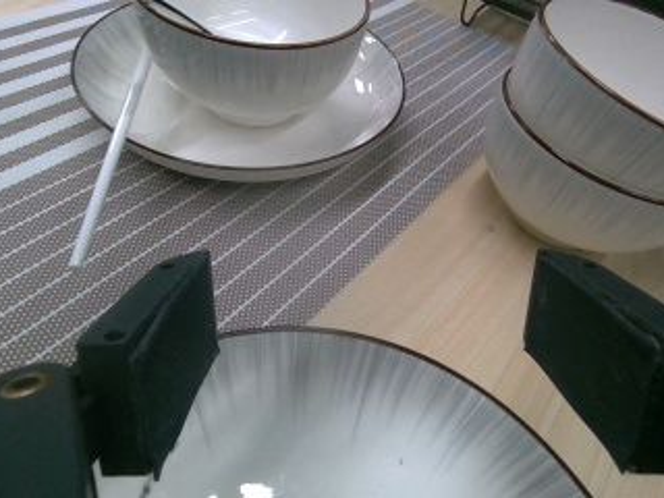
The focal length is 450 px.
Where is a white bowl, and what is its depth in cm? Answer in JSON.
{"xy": [252, 52], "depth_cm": 18.7}
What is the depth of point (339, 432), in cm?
14.9
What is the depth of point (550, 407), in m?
0.18
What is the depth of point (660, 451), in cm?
6.8
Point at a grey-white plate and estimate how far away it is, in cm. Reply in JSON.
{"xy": [335, 413], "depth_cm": 15.0}
